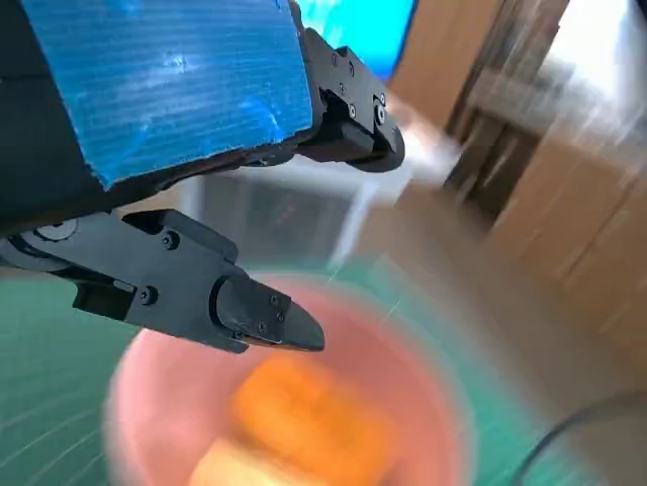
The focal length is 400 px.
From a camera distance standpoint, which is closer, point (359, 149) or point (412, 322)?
point (359, 149)

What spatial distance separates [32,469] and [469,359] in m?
0.438

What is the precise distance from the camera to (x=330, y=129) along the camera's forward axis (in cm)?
11.2

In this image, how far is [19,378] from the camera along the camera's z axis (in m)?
0.290

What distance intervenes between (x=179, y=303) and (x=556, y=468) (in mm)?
434

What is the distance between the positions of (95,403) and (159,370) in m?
0.107

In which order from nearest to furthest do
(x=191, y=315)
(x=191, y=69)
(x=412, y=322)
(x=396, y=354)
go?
(x=191, y=69), (x=191, y=315), (x=396, y=354), (x=412, y=322)

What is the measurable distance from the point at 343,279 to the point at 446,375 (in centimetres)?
18.8

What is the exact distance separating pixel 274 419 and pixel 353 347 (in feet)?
0.262

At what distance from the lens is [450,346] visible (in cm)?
50.3

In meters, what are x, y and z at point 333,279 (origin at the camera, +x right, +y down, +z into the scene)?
(0.015, 0.048, 0.555)

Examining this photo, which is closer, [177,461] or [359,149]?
[359,149]

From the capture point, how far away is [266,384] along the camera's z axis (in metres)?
0.277

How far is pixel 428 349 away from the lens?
1.570 feet

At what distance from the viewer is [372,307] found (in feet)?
1.717

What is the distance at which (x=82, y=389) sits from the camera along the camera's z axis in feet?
0.979

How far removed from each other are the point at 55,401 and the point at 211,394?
0.125m

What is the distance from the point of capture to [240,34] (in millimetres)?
65

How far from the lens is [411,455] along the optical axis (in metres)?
0.247

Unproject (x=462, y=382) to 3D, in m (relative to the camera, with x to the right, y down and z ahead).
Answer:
(0.158, 0.154, 0.446)

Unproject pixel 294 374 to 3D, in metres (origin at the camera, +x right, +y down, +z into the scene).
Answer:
(-0.020, 0.094, 0.289)

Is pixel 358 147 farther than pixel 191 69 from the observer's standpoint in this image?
Yes

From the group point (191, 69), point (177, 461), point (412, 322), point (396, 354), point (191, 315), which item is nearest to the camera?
point (191, 69)
